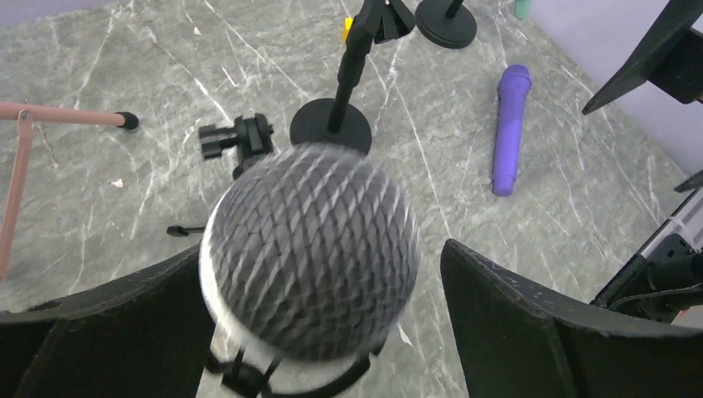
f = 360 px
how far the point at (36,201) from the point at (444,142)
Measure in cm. about 50.2 cm
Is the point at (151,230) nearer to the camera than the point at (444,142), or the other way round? the point at (151,230)
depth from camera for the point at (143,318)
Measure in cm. about 8.6 cm
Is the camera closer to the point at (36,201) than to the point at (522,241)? yes
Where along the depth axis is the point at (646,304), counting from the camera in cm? about 47.1 cm
